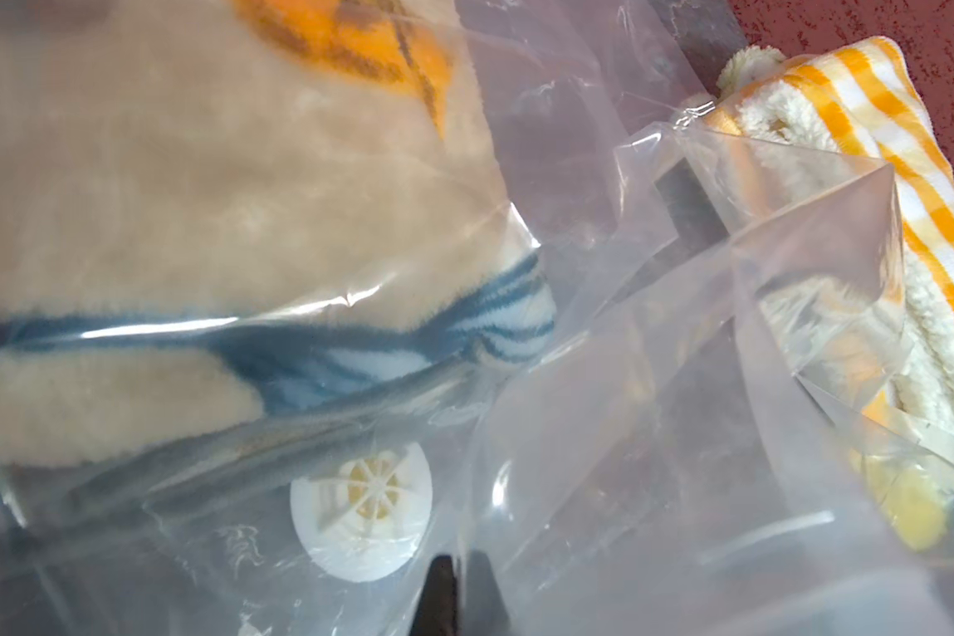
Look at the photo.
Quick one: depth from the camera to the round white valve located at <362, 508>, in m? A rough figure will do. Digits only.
0.20
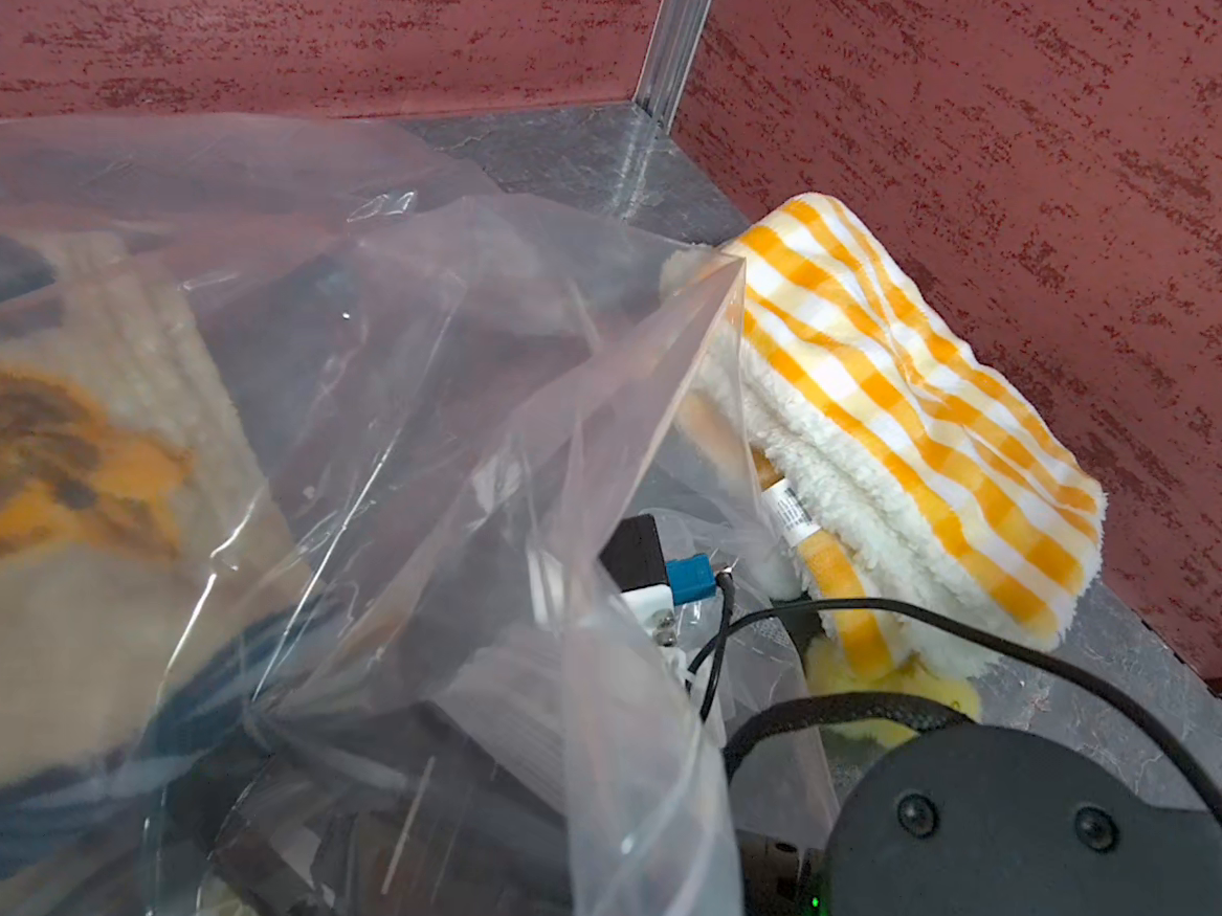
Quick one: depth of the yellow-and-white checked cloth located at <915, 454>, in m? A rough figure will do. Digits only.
0.35
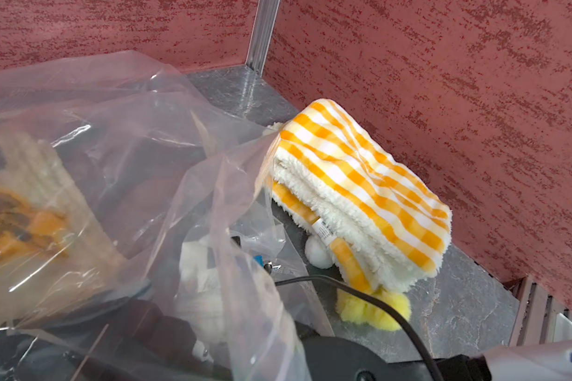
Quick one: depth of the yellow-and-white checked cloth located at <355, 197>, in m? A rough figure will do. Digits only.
0.37
